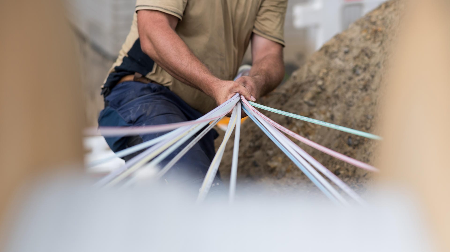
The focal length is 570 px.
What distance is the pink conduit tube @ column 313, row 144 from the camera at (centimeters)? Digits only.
165.9

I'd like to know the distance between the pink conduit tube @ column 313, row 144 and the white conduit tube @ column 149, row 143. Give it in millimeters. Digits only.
475

